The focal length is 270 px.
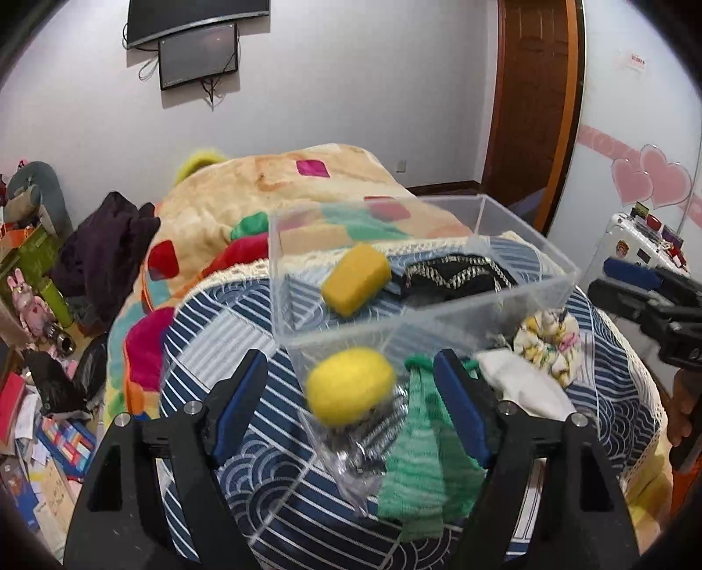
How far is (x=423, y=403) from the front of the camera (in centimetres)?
14.0

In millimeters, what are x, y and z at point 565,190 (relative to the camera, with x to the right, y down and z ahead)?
(1050, -458, 954)

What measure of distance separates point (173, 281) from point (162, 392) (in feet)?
1.26

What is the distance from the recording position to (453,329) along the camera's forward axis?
16.8 cm

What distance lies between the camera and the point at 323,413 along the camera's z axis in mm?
122

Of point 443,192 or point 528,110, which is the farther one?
point 443,192

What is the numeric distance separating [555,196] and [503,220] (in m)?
1.16

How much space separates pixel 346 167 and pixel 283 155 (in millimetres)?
192

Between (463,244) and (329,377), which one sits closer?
(329,377)

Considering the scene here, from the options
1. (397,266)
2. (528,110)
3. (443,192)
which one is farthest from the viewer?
(443,192)

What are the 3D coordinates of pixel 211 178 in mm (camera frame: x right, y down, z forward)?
(-379, -285, 622)

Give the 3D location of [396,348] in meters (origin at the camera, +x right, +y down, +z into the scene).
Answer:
(0.028, 0.040, 0.162)

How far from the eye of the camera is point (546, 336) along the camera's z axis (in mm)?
196

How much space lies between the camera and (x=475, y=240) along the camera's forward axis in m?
0.33

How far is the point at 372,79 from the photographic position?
4.214ft

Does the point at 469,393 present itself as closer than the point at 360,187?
Yes

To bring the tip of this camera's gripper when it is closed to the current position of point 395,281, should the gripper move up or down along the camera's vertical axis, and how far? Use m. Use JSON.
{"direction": "up", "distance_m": 0.036}

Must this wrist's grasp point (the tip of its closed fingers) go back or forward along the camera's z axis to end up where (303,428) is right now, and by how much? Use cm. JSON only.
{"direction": "forward", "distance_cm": 3.1}

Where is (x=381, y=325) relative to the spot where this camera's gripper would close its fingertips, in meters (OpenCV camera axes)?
(0.016, -0.013, 0.012)

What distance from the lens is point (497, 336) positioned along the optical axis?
0.20 metres

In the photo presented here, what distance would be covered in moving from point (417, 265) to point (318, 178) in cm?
50.9

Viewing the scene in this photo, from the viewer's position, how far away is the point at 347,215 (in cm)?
28.2

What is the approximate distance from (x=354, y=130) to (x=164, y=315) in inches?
59.62

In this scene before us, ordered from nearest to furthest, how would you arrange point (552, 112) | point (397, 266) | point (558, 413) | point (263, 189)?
1. point (558, 413)
2. point (397, 266)
3. point (263, 189)
4. point (552, 112)

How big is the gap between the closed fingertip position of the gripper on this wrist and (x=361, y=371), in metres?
0.01

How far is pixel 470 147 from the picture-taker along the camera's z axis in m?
1.95

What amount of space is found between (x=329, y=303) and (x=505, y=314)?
0.14 meters
